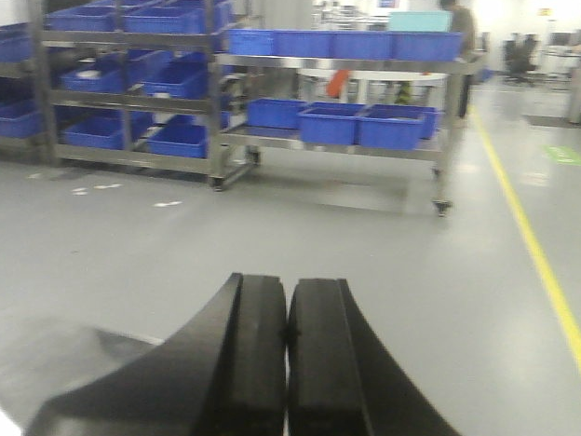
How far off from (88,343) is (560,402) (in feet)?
4.850

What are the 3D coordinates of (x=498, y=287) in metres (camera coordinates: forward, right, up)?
(1.979, 0.866, -0.288)

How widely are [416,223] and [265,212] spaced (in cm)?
86.4

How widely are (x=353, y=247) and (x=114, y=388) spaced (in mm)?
2241

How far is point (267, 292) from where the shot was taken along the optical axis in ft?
0.370

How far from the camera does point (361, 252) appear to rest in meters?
2.243

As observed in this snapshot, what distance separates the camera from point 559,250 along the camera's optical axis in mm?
2287

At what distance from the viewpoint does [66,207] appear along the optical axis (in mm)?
2831

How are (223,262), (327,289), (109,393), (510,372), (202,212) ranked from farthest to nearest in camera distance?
(202,212), (223,262), (510,372), (327,289), (109,393)

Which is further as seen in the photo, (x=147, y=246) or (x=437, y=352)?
(x=147, y=246)

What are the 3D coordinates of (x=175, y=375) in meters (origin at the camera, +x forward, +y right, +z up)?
(0.075, -0.019, -0.025)

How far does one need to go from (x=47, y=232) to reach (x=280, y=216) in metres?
1.289

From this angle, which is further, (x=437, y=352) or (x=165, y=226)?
(x=165, y=226)

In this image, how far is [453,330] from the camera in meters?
1.730

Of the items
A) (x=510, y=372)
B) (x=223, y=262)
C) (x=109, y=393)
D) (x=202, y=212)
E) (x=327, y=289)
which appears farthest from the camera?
(x=202, y=212)

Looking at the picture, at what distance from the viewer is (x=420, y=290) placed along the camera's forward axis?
194.9 cm

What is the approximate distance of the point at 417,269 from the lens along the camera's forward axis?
6.891 feet

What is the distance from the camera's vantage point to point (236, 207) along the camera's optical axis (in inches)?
110.61

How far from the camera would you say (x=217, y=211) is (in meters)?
2.741

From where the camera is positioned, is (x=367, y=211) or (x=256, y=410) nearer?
(x=256, y=410)

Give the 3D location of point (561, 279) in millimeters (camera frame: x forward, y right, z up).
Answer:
(2060, 1172, -266)

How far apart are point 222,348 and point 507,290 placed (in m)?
2.108
